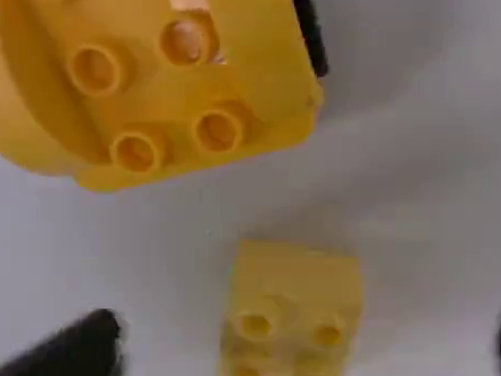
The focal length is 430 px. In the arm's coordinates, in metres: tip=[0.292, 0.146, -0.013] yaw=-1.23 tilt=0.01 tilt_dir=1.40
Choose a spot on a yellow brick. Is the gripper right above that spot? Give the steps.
Yellow brick: pixel (291, 316)
Spot straight below the gripper: (311, 320)
Gap right in the picture ~ -0.005 m
Gap up in the picture ~ 0.001 m
Picture right, in the arm's axes = (cos(yaw), sin(yaw)) = (cos(-1.23), sin(-1.23)) = (0.334, -0.942)
Picture up, in the arm's axes = (-sin(yaw), cos(yaw)) = (0.942, 0.334)
Move = gap right * picture right + gap up * picture up = -0.005 * (0.334, -0.942) + 0.001 * (0.942, 0.334) = (-0.001, 0.005) m
Goal = tip + move = (0.292, 0.146) + (-0.001, 0.005) = (0.291, 0.151) m
Length of the move = sqrt((-0.001)**2 + 0.005**2) = 0.005 m
Lined up (within 0.02 m)? 0.005 < 0.02, so yes
